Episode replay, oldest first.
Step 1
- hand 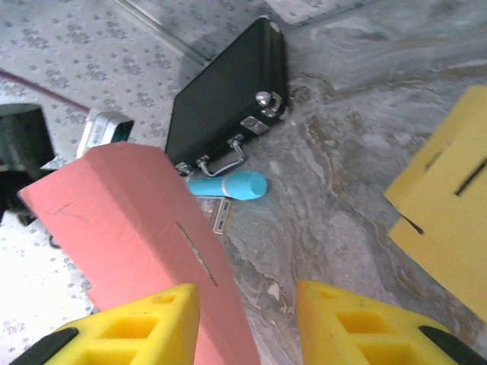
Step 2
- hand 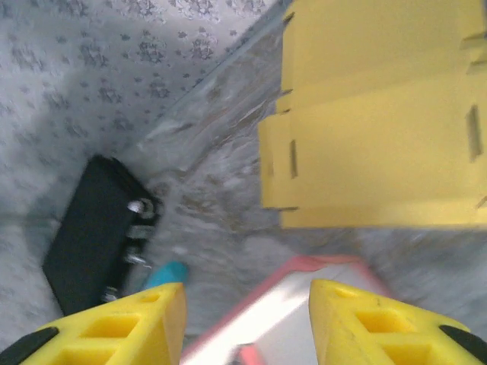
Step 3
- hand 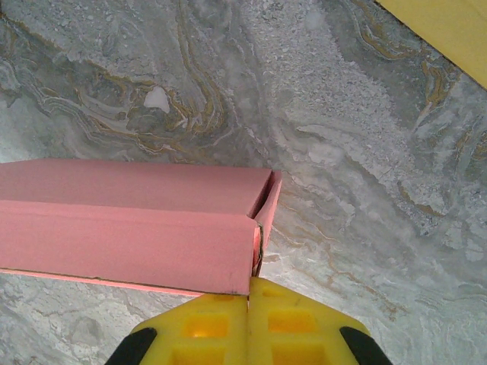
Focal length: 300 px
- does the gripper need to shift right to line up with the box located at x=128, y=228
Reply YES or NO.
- NO
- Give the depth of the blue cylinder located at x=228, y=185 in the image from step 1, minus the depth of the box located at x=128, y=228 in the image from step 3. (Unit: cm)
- 35.5 centimetres
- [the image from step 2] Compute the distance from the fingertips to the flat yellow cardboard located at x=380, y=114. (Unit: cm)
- 31.2 centimetres
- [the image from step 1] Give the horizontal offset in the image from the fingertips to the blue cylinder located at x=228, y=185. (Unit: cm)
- 2.4 centimetres left
